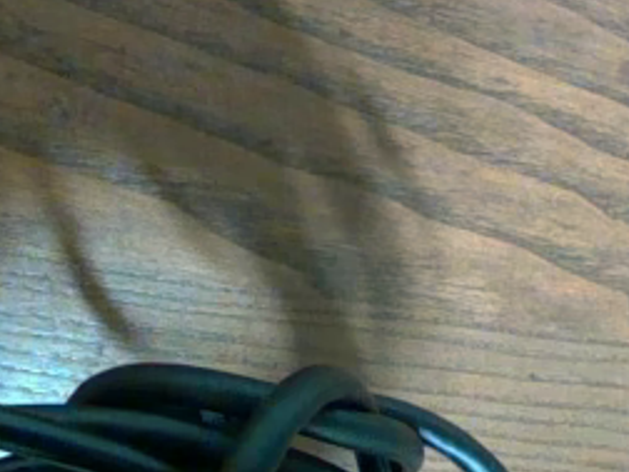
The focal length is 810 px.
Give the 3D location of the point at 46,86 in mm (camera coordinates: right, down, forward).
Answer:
(-48, -27, 143)

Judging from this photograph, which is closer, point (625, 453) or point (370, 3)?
point (370, 3)

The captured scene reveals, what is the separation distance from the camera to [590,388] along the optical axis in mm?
199

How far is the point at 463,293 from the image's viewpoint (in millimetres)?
181

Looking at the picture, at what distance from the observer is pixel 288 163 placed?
0.162m

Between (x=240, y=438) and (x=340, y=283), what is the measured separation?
8.3 cm

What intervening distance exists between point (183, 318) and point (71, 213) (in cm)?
3.1

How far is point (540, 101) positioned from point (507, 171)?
0.051 ft

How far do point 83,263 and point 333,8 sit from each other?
6.8 cm

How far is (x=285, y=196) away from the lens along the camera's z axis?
0.163 m

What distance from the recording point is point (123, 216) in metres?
0.152

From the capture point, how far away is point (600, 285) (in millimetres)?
194

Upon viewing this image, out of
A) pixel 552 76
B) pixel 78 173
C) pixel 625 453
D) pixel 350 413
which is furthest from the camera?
pixel 625 453

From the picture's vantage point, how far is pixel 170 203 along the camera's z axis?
15.5 centimetres

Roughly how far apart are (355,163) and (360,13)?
0.094 ft

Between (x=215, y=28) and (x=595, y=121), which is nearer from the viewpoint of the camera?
(x=215, y=28)

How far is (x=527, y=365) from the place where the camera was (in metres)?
0.191

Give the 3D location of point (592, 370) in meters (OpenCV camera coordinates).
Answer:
(0.064, 0.032, 0.198)

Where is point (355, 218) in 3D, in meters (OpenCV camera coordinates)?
(0.008, -0.003, 0.169)

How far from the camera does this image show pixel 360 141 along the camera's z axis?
0.546 feet

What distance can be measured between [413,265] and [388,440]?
0.225 feet

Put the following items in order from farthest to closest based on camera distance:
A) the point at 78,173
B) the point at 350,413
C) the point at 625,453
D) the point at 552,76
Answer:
1. the point at 625,453
2. the point at 552,76
3. the point at 78,173
4. the point at 350,413

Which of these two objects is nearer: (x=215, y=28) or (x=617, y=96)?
(x=215, y=28)
